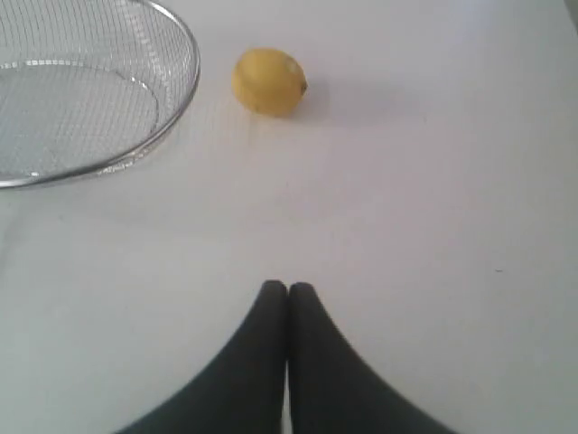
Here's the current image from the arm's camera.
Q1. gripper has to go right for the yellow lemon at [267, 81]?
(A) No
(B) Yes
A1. (A) No

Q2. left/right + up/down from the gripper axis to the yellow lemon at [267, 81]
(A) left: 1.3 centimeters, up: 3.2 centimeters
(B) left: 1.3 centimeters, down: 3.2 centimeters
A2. (A) left: 1.3 centimeters, up: 3.2 centimeters

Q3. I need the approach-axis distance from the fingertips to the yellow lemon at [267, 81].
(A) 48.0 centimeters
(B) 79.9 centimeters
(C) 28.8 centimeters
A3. (C) 28.8 centimeters

